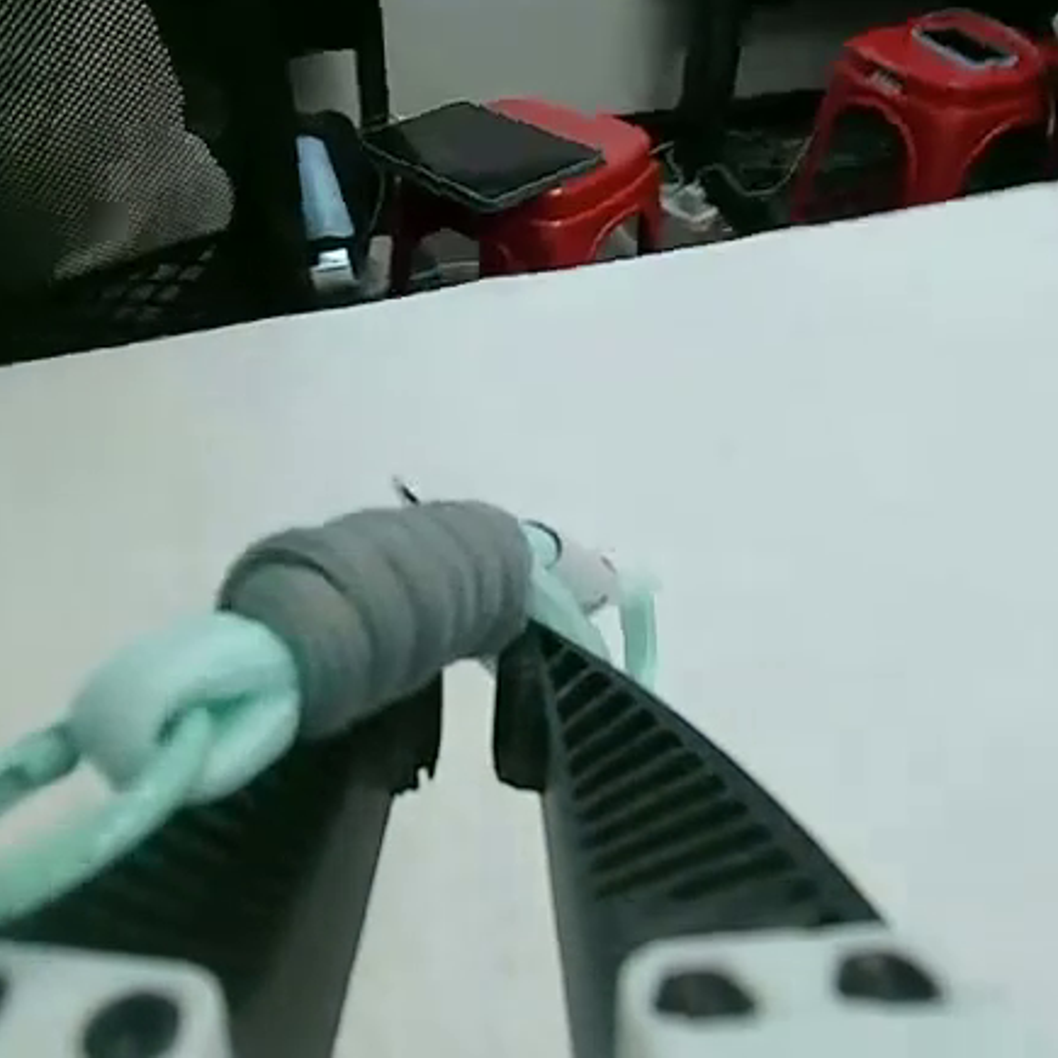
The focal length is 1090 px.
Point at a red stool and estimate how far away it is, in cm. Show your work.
Pixel: (952, 86)
Edge pixels: (816, 126), (1052, 89)
Size in pixels = sqrt((1052 - 816)^2 + (126 - 89)^2) = 239 px
True size ≈ 29.9 cm
Depth = focal length * true size / size in pixels = 1090 * 29.9 / 239 = 136.4 cm
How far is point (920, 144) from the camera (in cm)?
137.8
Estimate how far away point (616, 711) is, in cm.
11.2
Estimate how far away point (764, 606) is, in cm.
37.0
